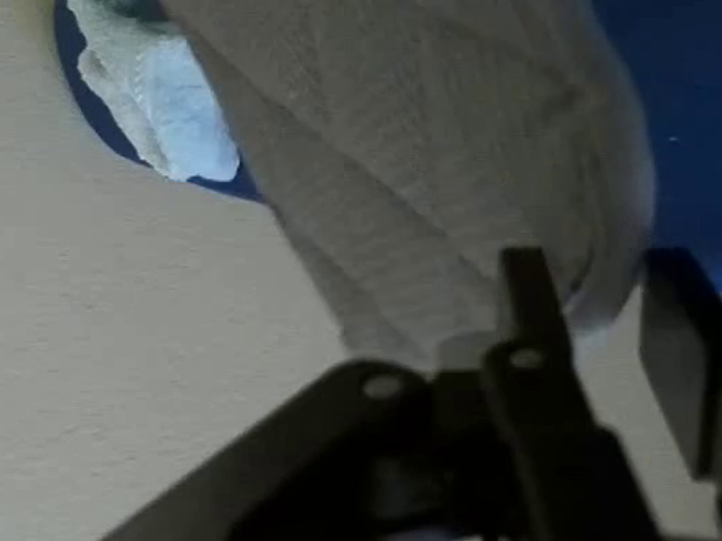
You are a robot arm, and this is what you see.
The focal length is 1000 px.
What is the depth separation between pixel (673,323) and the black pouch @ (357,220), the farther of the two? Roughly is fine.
I don't see the black pouch anywhere in the frame.
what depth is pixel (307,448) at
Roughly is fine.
It's about 0.11m away.
